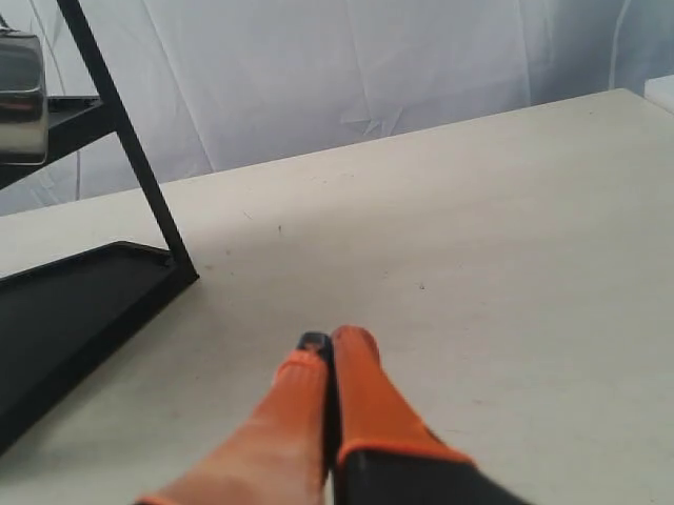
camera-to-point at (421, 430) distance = 7.7 centimetres
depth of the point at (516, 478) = 26.9 centimetres
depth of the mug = 28.9 centimetres
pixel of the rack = (74, 305)
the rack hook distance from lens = not visible
